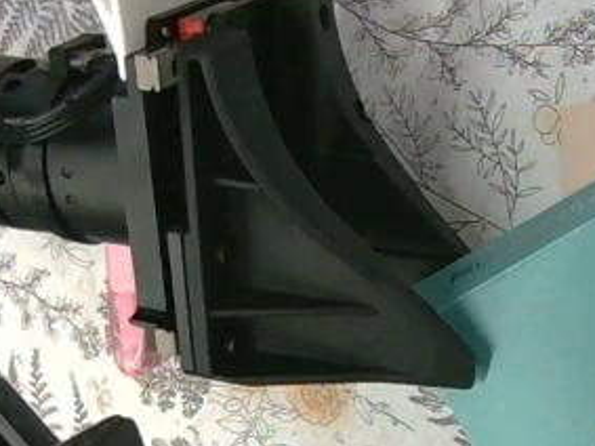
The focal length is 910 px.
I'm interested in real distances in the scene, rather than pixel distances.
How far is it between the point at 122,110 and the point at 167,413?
189mm

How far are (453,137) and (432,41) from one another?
0.036 metres

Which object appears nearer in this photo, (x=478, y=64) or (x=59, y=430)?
(x=478, y=64)

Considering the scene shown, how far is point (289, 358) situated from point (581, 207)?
9.7cm

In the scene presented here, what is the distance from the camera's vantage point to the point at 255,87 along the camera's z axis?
24.7cm

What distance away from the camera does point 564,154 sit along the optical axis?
0.276 meters

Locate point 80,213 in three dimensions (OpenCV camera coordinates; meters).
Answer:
(-0.065, -0.002, 0.284)

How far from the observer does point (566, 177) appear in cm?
27.8

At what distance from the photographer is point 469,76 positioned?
0.317 m

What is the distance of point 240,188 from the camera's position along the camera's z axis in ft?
0.839

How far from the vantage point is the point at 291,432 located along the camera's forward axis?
1.171ft

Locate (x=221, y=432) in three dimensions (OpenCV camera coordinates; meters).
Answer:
(-0.031, 0.088, 0.381)

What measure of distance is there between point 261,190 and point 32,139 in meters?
0.077

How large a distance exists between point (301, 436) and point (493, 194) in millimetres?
123

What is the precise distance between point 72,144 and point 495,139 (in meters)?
0.137

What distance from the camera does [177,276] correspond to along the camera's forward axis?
10.33 inches

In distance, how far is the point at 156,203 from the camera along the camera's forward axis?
10.04 inches

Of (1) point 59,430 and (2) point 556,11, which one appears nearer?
(2) point 556,11

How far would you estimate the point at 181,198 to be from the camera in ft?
0.855

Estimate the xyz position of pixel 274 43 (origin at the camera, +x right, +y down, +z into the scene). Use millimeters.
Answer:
(-6, -55, 291)
